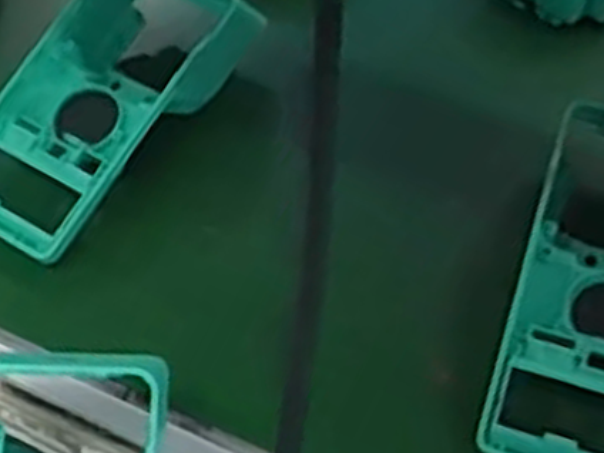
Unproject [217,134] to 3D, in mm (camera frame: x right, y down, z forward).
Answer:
(-45, -48, 577)

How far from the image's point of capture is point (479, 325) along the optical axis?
0.496 metres

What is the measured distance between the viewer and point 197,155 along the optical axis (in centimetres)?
57.2

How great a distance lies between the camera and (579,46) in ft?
2.105

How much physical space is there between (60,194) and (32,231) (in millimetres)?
24

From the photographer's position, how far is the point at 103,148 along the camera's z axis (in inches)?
21.39

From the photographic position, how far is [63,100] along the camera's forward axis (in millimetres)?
565

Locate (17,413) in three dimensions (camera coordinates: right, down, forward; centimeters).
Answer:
(-12.2, 8.0, 46.2)

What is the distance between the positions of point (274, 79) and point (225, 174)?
0.084m

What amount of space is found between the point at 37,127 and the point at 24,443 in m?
0.174

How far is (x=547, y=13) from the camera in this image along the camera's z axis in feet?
2.091

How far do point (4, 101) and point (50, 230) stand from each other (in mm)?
81

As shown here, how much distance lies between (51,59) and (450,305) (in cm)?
23.9

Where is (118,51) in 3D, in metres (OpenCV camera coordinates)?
(-0.103, -0.098, 0.614)

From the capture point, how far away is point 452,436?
0.488 metres

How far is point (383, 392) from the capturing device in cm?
50.8

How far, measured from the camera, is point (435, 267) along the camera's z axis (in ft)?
1.688
